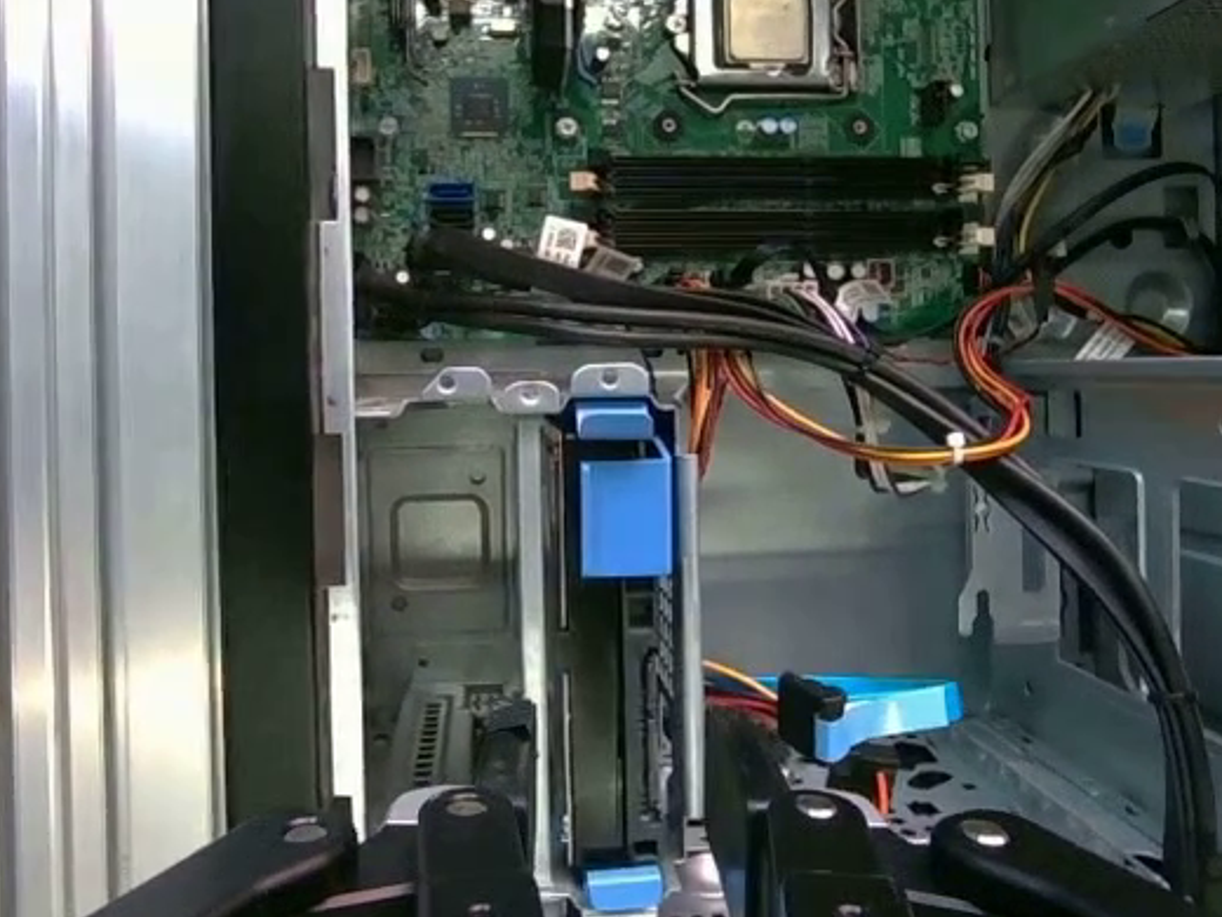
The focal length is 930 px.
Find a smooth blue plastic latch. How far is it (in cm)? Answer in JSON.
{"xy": [623, 485], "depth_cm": 20.8}
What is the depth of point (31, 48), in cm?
34.7
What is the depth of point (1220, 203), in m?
0.375
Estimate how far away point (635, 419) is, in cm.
20.5
